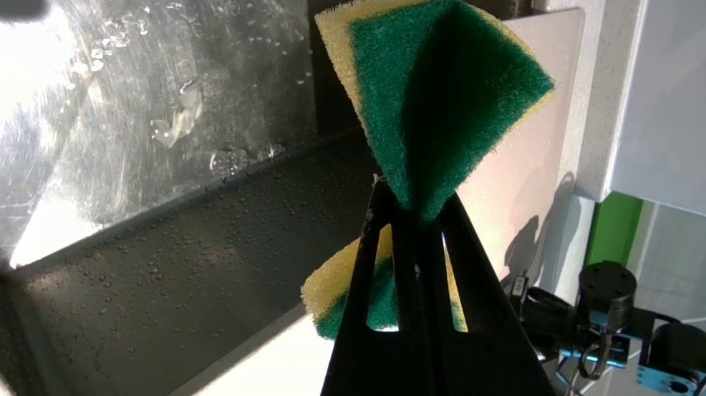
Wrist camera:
Q: Which lies at the greater depth: the spot at (255, 213) or the spot at (588, 130)? Answer in JSON.
A: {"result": "spot at (588, 130)"}
Q: the spot at (702, 144) further from lens than the spot at (117, 223)
Answer in JSON.
A: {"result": true}
Q: Please report the distance between the lens and the spot at (114, 179). Report lengths in mm. Answer in JSON.
A: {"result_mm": 407}
Q: Does the spot at (96, 267) sit beyond the 300 millimetres mark from the camera? Answer in JSON.
A: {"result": true}
Q: How far off is the spot at (345, 222) from whoever took this picture, in mm? Answer in JSON.
A: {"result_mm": 434}
